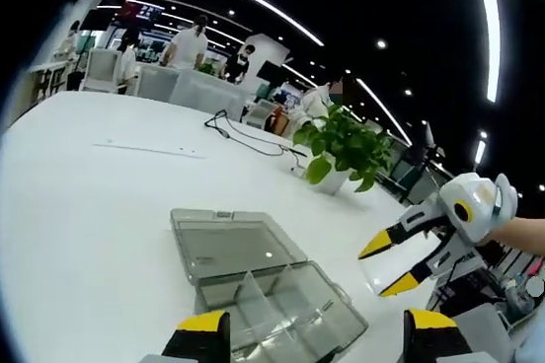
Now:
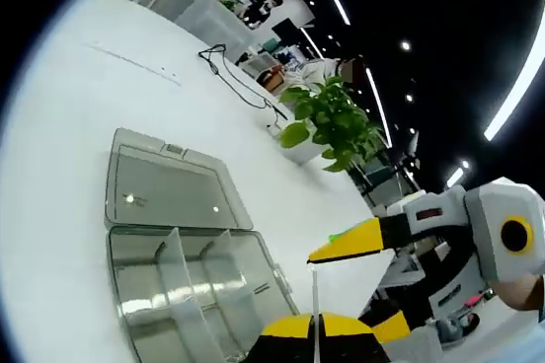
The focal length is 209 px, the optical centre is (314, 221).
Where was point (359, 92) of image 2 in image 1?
[362, 104]
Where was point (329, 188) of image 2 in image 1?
[366, 207]
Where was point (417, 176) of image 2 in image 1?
[445, 164]
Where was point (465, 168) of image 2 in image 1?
[485, 140]
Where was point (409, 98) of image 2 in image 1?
[407, 92]
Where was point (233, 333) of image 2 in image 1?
[309, 345]
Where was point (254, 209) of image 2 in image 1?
[304, 245]
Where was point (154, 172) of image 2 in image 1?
[214, 235]
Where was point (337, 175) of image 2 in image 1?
[369, 192]
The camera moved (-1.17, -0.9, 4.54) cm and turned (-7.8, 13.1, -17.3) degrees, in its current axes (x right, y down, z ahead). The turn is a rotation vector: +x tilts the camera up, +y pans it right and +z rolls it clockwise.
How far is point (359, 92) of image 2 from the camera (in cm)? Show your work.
Match in image 1: (362, 104)
Lens distortion: too large to triangulate
Estimated depth: about 452.1 cm
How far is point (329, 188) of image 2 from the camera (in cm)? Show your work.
Match in image 1: (366, 207)
Lens distortion: small
Without the rotation = (366, 207) rotated by (7.8, -13.1, 17.3) degrees = (324, 188)
Shift in x = 324 - 329 = -5 px, too small to triangulate
Estimated depth: about 86.5 cm
